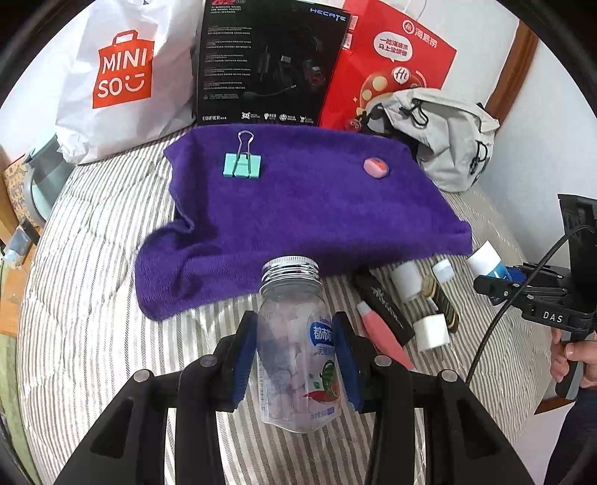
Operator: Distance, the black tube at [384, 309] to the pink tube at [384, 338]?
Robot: 1.0 inches
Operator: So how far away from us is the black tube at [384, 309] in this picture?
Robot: 7.4 inches
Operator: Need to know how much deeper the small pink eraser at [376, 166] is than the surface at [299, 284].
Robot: 7.5 inches
